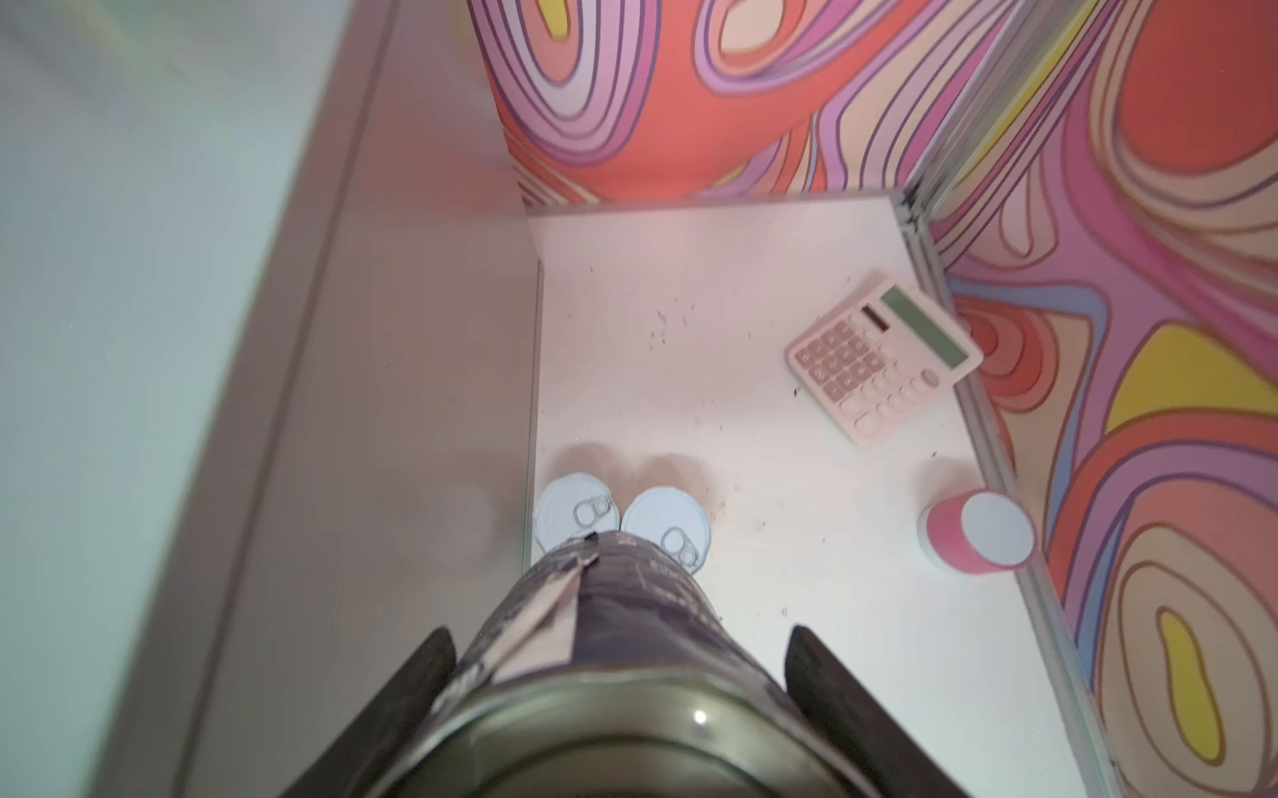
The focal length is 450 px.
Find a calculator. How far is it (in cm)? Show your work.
Pixel: (885, 353)
Endpoints: (822, 405), (940, 308)
Apparent size = √((940 − 822)² + (405 − 308)²) = 153 px
True size ≈ 15.3 cm
Distance = focal length × true size / apparent size = 450 × 15.3 / 153 = 45.0 cm
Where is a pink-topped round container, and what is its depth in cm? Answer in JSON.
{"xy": [978, 536], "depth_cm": 36.3}
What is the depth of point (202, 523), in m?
0.106
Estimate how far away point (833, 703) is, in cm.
7.4
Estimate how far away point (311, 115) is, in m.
0.150
